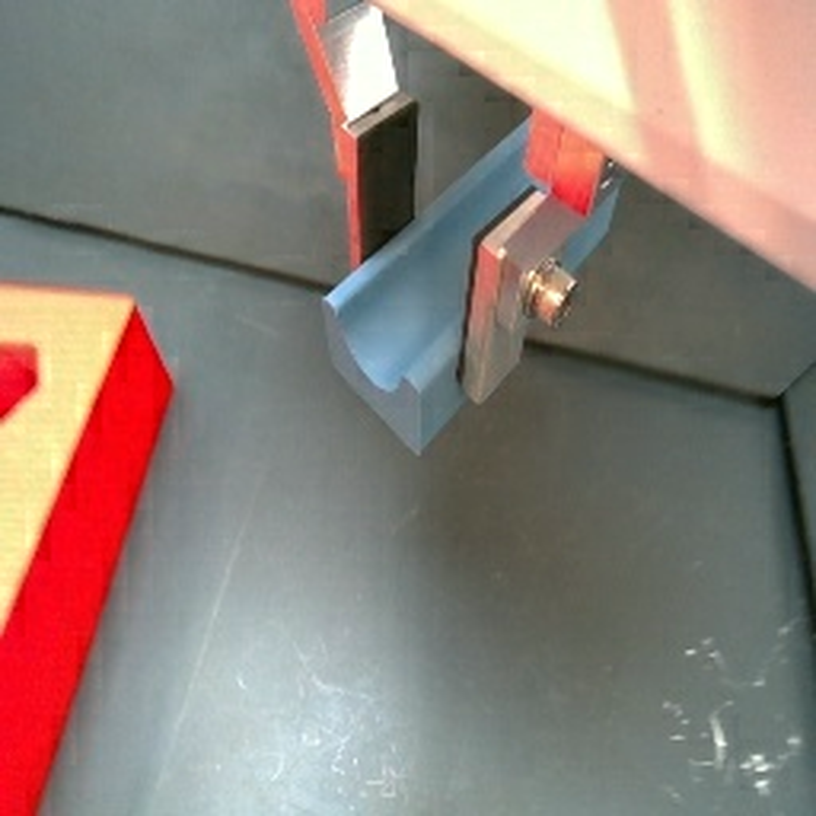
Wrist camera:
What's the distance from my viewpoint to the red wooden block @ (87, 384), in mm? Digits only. 205
